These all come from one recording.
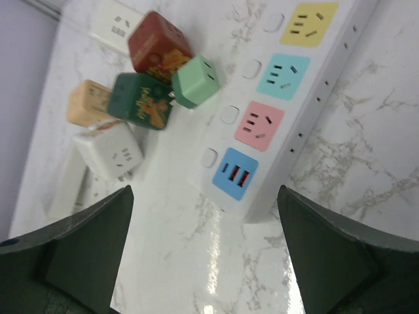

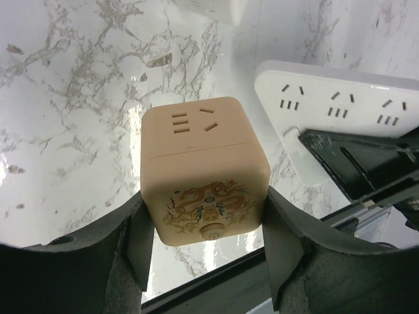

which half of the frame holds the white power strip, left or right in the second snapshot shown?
right
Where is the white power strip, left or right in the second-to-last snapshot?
right
